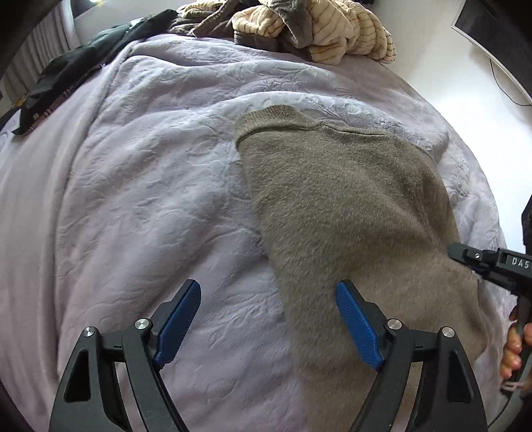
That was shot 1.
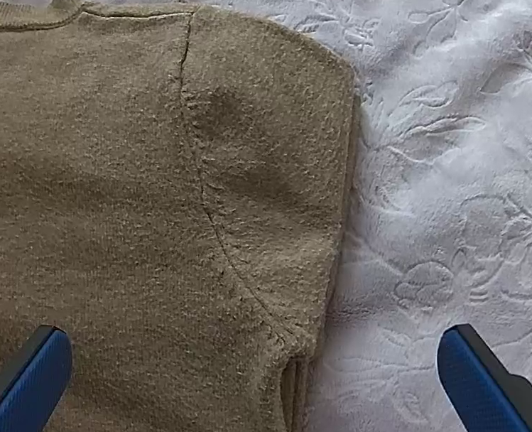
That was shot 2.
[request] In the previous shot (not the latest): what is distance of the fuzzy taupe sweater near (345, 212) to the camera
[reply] The scene depth at the fuzzy taupe sweater near (345, 212) is 134 mm.
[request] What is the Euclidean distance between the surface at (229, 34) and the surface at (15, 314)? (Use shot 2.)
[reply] The 3D distance between the surface at (229, 34) and the surface at (15, 314) comes to 187 mm.
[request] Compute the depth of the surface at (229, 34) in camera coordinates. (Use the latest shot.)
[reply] The surface at (229, 34) lies at roughly 226 mm from the camera.
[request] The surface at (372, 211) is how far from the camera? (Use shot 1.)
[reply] The surface at (372, 211) appears at a camera distance of 136 mm.
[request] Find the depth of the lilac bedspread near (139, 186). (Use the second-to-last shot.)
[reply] From the look of it, the lilac bedspread near (139, 186) is 172 mm from the camera.
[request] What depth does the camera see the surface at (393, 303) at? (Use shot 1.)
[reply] Measured from the camera, the surface at (393, 303) is 118 mm away.
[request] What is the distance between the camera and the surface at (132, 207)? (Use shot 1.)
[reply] In camera coordinates, the surface at (132, 207) has a depth of 164 mm.
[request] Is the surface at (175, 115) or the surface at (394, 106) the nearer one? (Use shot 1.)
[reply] From the camera's viewpoint, the closer of the surface at (175, 115) and the surface at (394, 106) is the surface at (175, 115).
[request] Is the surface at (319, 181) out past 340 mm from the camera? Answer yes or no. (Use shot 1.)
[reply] No
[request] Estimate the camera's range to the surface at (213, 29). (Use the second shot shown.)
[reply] Along the camera's viewing axis, the surface at (213, 29) is 226 mm out.
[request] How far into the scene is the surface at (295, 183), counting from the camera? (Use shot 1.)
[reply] From the lens, the surface at (295, 183) is about 148 mm away.
